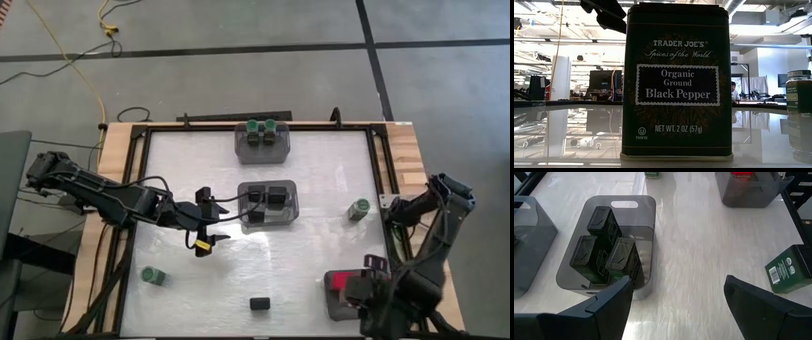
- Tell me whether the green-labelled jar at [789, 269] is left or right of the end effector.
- Right.
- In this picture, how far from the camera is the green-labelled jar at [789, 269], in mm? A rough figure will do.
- 248 mm.
